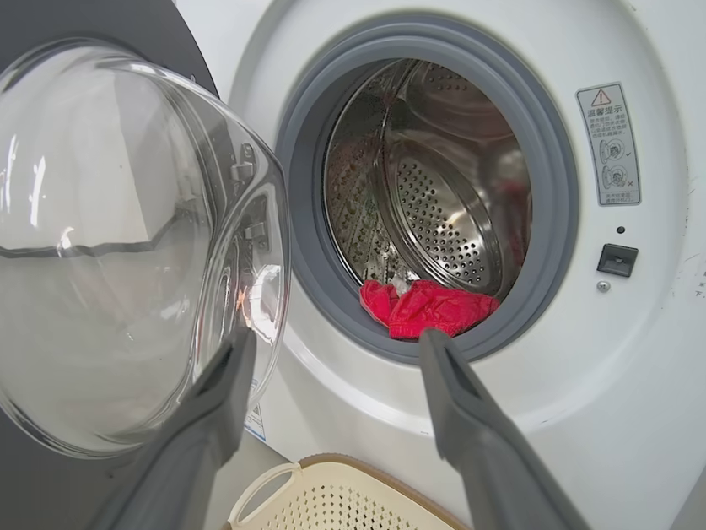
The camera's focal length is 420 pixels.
Looking at this photo, what's the depth of the red clothes at pixel (426, 307) in mm? Reply in plain English.
The camera depth at the red clothes at pixel (426, 307) is 503 millimeters.
The surface at (365, 152) or the surface at (108, 25), farther from camera? Reply in plain English.
Of the surface at (365, 152) and the surface at (108, 25), the camera is farther from the surface at (365, 152).
Is the gap between the camera and the surface at (644, 59) smaller than 500 millimeters?
Yes
How far into the scene is the surface at (687, 265), counting from the camera in mm? Reply in plain English.
The surface at (687, 265) appears at a camera distance of 283 millimeters.
what is distance of the surface at (83, 483) to the camera
I need it in mm. Reply in plain English.
The camera is separated from the surface at (83, 483) by 246 millimeters.
Need the camera-distance difference: the surface at (327, 83) minus the surface at (516, 105). I need it in mm. Reply in plain English.
Measured from the camera, the surface at (327, 83) sits behind the surface at (516, 105) by 102 millimeters.
